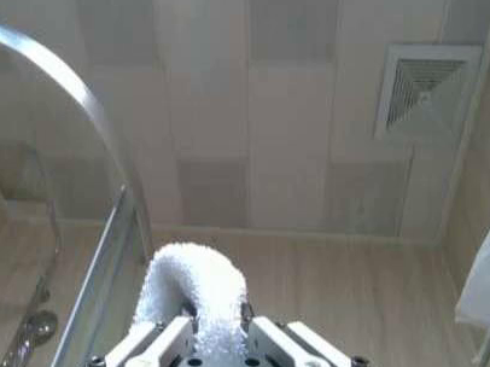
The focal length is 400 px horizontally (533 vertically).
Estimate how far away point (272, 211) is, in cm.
168.8
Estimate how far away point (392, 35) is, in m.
1.293
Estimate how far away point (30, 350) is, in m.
1.452
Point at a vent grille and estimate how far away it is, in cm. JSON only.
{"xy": [427, 79], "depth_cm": 133.2}
